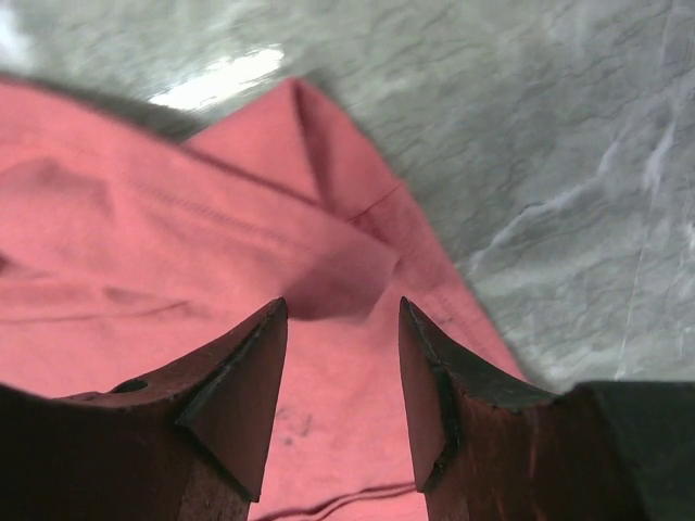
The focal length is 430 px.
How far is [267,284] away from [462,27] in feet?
0.36

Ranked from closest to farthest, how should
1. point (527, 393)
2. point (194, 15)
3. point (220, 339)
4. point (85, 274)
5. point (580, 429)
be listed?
point (580, 429) < point (527, 393) < point (220, 339) < point (194, 15) < point (85, 274)

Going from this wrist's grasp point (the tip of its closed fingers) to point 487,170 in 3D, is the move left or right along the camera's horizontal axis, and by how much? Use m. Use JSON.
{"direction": "right", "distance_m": 0.050}

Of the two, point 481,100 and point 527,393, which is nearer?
point 527,393

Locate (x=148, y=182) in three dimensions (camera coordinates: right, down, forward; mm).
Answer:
(-72, -26, 148)

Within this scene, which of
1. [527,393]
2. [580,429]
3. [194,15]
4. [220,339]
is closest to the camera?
[580,429]

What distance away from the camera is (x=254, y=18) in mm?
131

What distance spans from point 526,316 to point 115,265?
163 mm

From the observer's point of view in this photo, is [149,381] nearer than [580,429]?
No

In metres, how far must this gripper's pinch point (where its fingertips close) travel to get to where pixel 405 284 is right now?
0.03

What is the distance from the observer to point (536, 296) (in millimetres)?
167

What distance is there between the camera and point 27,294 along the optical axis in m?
0.19

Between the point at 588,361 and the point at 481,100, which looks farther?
the point at 588,361

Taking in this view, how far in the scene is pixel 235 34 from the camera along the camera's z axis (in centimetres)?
13.3

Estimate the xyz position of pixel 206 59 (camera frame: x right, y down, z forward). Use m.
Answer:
(-0.048, -0.065, 0.137)

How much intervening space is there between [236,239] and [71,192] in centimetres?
6.3

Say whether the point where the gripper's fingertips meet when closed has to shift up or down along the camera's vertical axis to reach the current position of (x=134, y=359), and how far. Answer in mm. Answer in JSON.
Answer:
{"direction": "down", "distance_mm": 30}

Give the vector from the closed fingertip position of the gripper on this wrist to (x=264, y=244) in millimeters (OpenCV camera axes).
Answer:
(-28, -23, 7)

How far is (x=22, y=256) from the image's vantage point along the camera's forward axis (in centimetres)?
16.5

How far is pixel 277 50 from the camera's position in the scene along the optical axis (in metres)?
0.13

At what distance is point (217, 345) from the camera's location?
10.1cm

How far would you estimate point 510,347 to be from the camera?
17.9 centimetres

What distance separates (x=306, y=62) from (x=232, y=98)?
2.8cm

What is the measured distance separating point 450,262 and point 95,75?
140mm

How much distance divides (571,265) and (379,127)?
8.8 cm

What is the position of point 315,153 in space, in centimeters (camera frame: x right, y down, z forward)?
(-1.4, -3.6, 14.6)

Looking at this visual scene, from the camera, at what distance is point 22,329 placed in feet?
0.65
